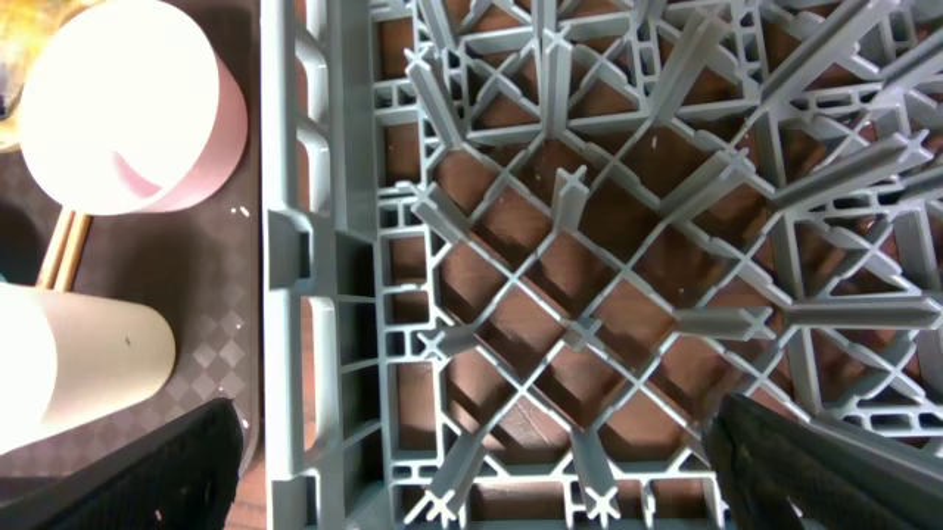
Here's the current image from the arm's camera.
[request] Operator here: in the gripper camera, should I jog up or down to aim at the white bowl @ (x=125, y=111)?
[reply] Up.
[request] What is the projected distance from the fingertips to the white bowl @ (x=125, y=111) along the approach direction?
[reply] ~9.3 inches.
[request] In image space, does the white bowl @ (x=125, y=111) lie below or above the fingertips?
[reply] Above.
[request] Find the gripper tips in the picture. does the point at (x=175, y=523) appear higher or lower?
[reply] Lower.
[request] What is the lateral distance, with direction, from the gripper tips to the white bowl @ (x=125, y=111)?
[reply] Left by 8.5 inches.
